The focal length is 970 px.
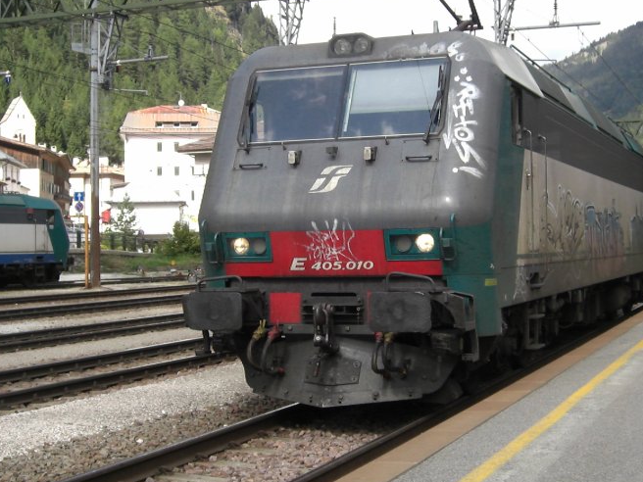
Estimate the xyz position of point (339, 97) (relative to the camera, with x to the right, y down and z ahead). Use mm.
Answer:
(161, -1281, 8604)

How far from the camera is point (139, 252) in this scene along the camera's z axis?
5310 cm

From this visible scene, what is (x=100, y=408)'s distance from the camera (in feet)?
31.5

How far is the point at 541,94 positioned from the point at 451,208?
2519 mm

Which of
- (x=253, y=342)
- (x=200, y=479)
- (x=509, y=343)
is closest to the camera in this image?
(x=200, y=479)

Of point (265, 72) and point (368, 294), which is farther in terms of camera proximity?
point (265, 72)

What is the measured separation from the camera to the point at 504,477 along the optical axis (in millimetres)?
5738

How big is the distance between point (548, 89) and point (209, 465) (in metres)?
5.63

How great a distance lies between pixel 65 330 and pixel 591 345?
8.63 metres

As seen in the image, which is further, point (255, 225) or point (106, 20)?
point (106, 20)

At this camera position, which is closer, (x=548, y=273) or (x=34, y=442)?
(x=34, y=442)

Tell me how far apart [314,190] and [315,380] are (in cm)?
159

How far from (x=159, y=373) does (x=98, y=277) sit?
17435 millimetres

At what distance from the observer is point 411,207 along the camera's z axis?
25.6 ft

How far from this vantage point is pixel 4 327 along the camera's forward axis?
18008 millimetres

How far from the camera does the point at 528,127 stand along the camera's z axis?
9169 mm

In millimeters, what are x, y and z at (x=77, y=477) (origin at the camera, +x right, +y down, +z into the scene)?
(-1526, 1483, 6258)

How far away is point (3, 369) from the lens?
12587 millimetres

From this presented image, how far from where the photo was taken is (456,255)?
25.3 feet

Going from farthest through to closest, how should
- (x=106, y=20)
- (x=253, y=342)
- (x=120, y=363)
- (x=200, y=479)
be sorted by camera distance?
(x=106, y=20) > (x=120, y=363) > (x=253, y=342) > (x=200, y=479)

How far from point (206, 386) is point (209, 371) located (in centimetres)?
127

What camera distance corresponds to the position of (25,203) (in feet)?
108

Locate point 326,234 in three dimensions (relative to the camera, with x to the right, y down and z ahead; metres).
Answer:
(0.05, -0.05, 8.03)
